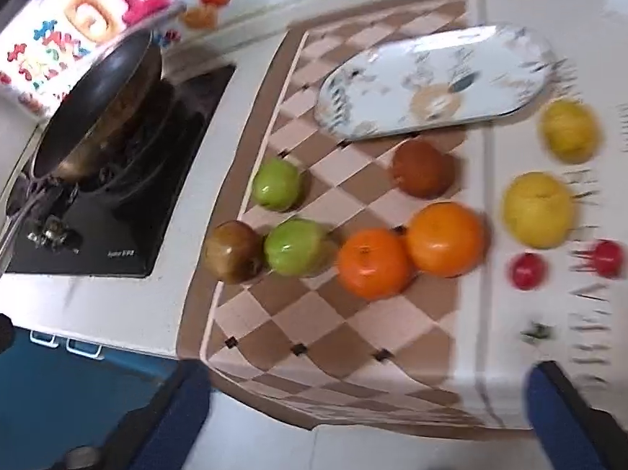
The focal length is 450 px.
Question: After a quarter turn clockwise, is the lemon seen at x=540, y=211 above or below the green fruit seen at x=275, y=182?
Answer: Below.

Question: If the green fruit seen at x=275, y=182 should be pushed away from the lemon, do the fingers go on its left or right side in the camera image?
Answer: Right.

